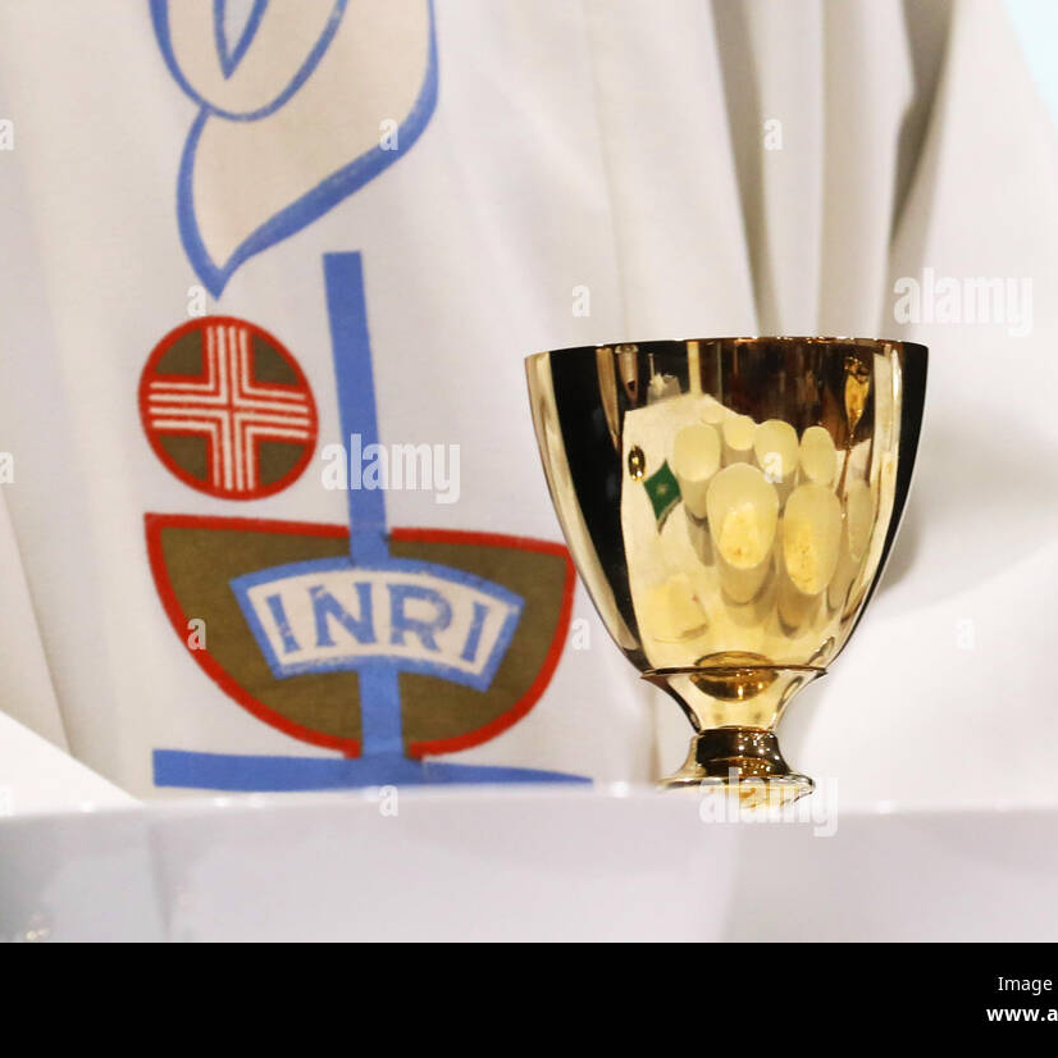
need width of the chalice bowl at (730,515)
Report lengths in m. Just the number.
0.095
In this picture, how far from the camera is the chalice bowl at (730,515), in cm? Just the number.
79.2
